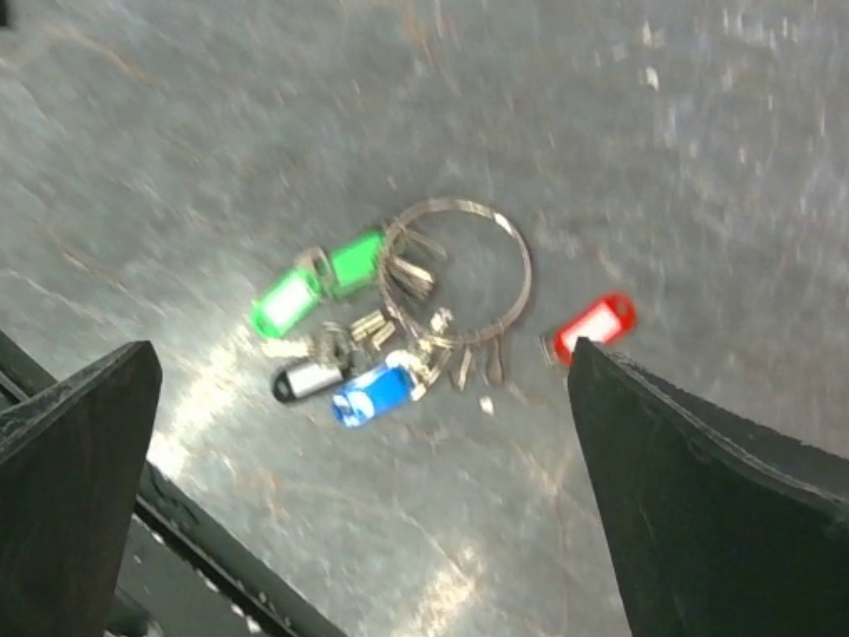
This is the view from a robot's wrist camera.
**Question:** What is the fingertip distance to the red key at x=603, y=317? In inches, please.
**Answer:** roughly 10.7 inches

